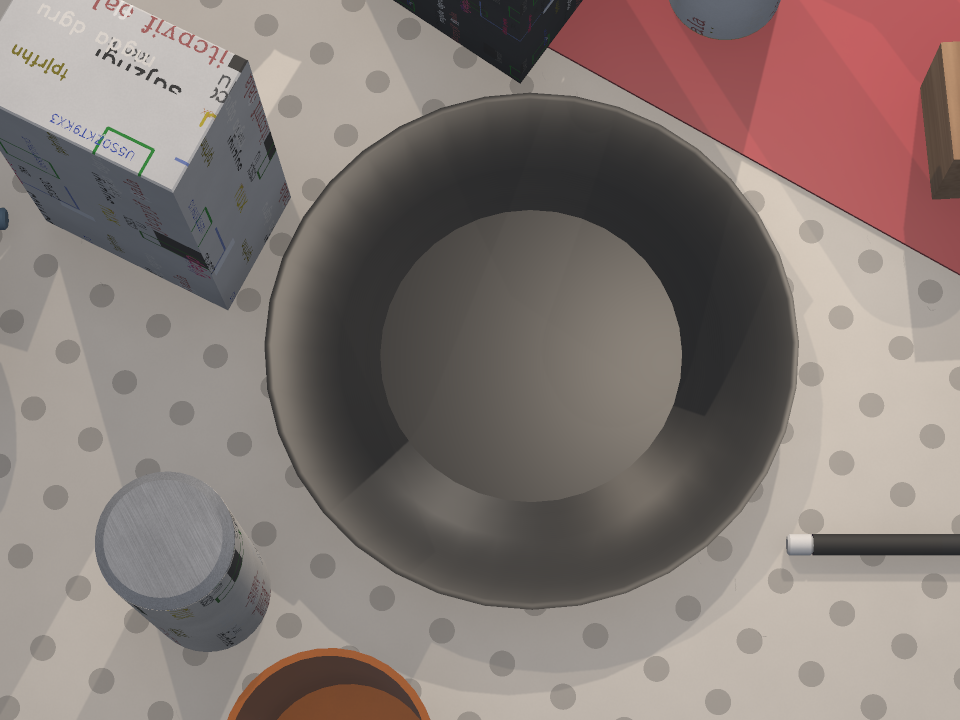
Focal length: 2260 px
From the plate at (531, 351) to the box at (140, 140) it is 8.8 in.
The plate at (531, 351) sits 39.4 in from the camera.
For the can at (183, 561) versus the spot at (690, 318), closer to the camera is the can at (183, 561).
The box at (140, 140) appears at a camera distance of 33.8 in.
